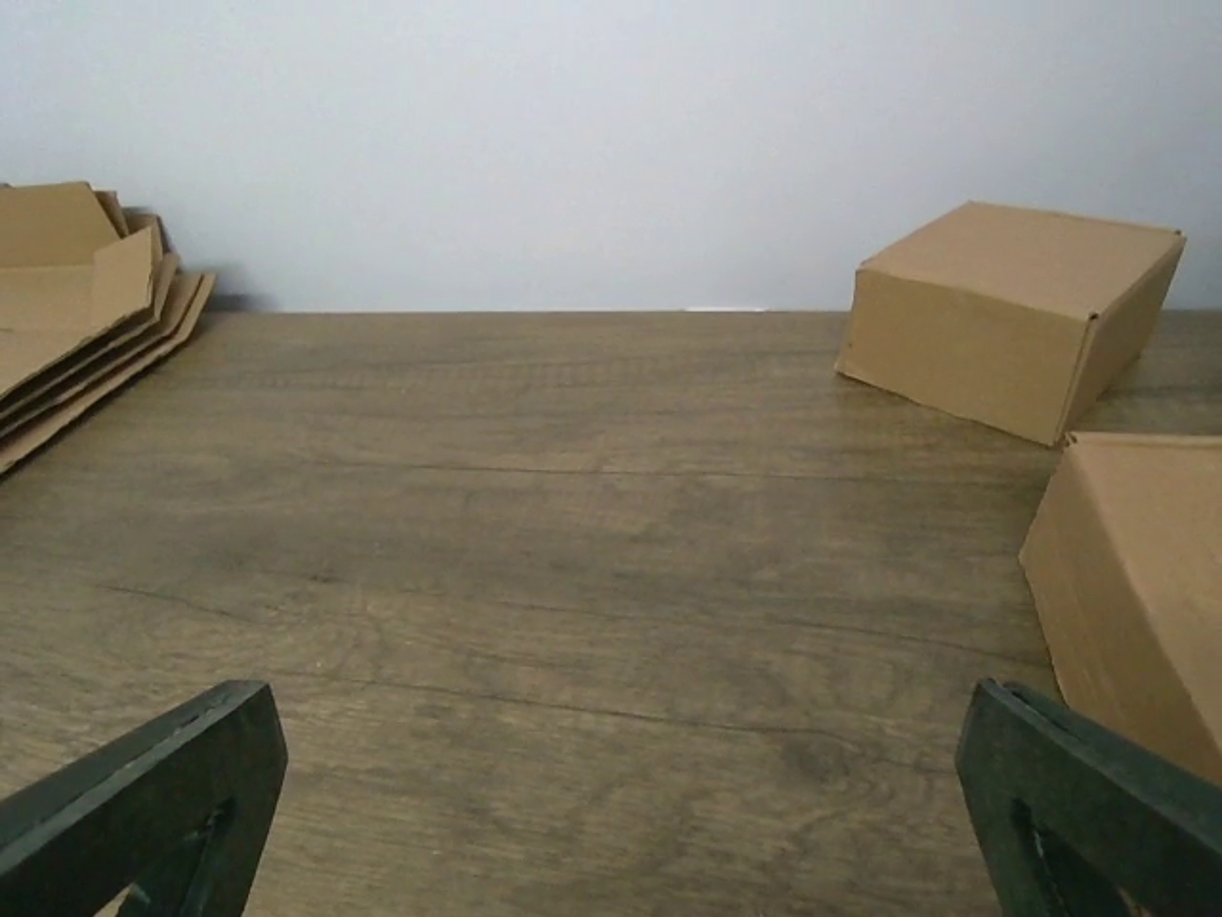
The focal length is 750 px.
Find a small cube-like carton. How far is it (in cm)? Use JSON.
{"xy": [1011, 316], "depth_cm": 30.1}
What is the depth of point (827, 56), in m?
0.396
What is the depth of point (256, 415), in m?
0.398
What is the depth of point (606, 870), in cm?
18.9
